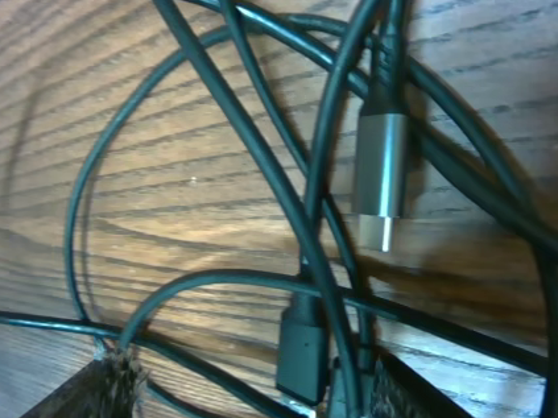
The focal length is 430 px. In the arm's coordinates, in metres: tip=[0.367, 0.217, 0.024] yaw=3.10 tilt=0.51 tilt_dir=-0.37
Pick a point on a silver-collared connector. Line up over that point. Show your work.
Silver-collared connector: pixel (381, 131)
Spot straight below the gripper: (305, 320)
Offset right in the image ≈ 0.018 m
Offset up in the image ≈ 0.052 m
Image right, in the arm's axes = (cos(yaw), sin(yaw)) = (cos(3.10), sin(3.10)) = (-0.999, 0.042)
Image up, in the arm's axes = (-sin(yaw), cos(yaw)) = (-0.042, -0.999)
Move = offset right · image right + offset up · image up = 0.018 · (-0.999, 0.042) + 0.052 · (-0.042, -0.999) = (-0.020, -0.051) m
Goal = tip + move = (0.367, 0.217) + (-0.020, -0.051) = (0.347, 0.166) m
Distance to move = √((-0.020)² + (-0.051)²) = 0.055 m
Lined up before moving (within 0.02 m)? 0.055 ≥ 0.02, so no
